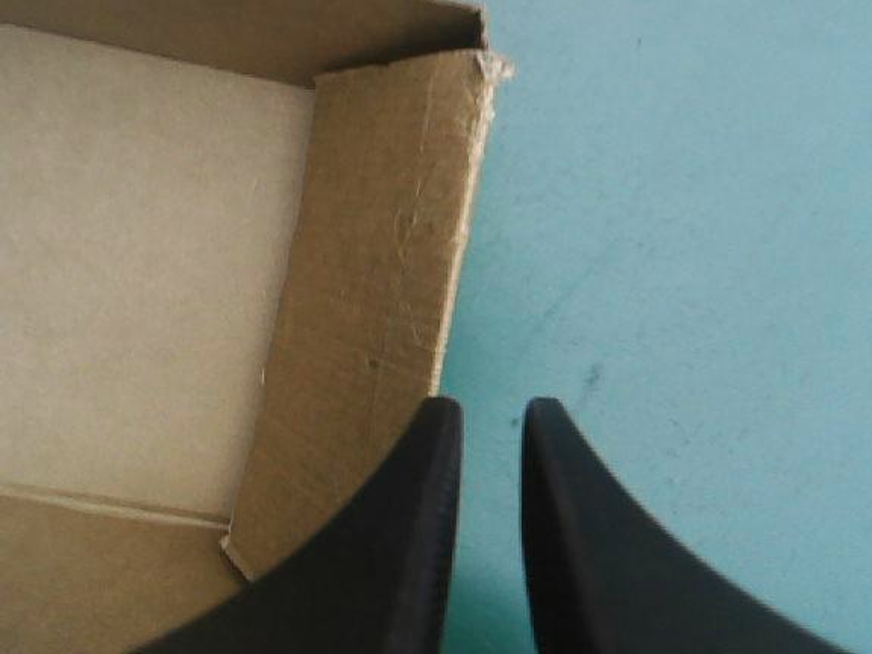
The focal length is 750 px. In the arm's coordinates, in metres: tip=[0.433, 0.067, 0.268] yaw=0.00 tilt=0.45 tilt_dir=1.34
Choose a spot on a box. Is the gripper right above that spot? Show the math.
Box: at (240, 144)
Going straight down, the gripper lands at: (434, 368)
Gap right in the picture ≈ -0.078 m
Gap up in the picture ≈ 0.086 m
Picture right, in the arm's axes = (cos(yaw), sin(yaw)) = (cos(0.00), sin(0.00)) = (1.000, 0.000)
Picture up, in the arm's axes = (-sin(yaw), cos(yaw)) = (0.000, 1.000)
Move = gap right × picture right + gap up × picture up = -0.078 × (1.000, 0.000) + 0.086 × (0.000, 1.000) = (-0.078, 0.086) m
New position = tip + move = (0.433, 0.067) + (-0.078, 0.086) = (0.355, 0.153) m
Length of the move = √((-0.078)² + 0.086²) = 0.116 m
Lined up (within 0.02 m)? 0.116 ≥ 0.02, so no
